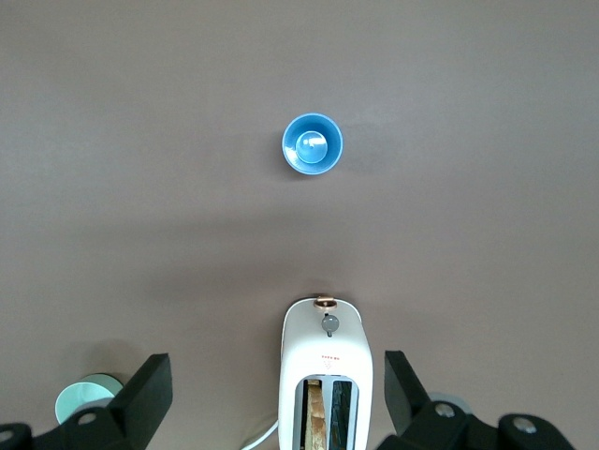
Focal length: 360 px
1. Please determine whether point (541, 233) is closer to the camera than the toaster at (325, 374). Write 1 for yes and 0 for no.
0
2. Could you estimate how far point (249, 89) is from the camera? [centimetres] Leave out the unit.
58.6
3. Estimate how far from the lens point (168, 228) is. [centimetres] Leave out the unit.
62.9
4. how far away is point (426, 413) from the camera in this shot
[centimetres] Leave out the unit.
10.5
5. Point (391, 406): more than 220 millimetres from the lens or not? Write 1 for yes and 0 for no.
0
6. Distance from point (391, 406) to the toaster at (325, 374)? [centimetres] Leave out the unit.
40.2
